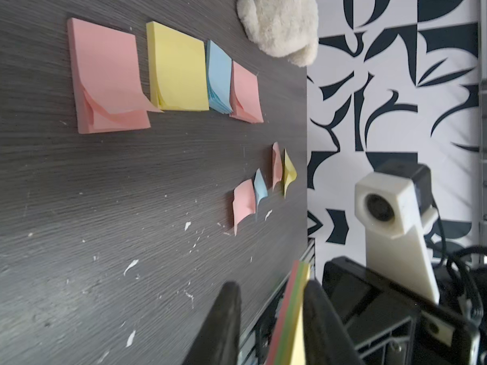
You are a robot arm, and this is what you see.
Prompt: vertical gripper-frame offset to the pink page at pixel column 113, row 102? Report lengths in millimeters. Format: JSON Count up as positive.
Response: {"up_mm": 24}

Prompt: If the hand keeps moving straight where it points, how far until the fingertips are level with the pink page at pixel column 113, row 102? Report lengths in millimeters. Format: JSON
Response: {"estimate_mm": 128}

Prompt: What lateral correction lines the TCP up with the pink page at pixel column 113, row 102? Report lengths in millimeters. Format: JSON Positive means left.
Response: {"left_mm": 113}

